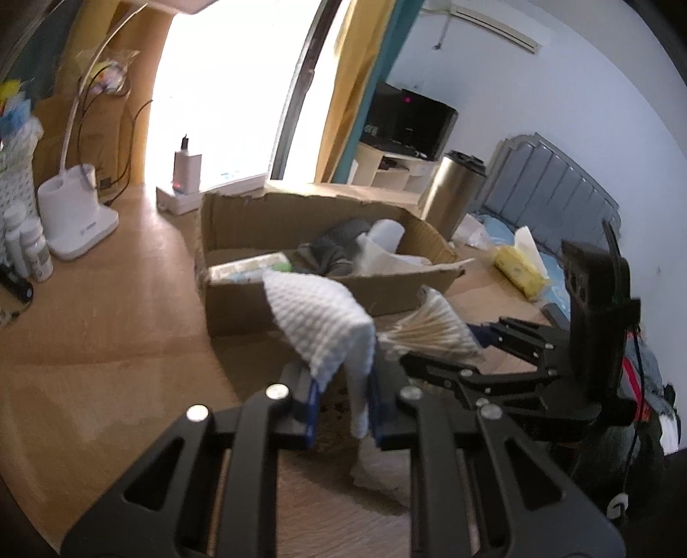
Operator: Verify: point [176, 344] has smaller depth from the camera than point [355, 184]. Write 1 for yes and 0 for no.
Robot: 1
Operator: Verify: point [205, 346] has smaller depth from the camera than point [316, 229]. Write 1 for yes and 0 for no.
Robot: 1
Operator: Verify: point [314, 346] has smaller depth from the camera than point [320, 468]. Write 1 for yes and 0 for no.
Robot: 1
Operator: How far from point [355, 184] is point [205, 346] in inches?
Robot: Approximately 50.2 inches.
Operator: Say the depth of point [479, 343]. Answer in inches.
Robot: Approximately 7.5 inches.
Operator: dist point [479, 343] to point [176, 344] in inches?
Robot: Approximately 9.5 inches.
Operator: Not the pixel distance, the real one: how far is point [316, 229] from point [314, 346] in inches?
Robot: Approximately 9.0 inches.
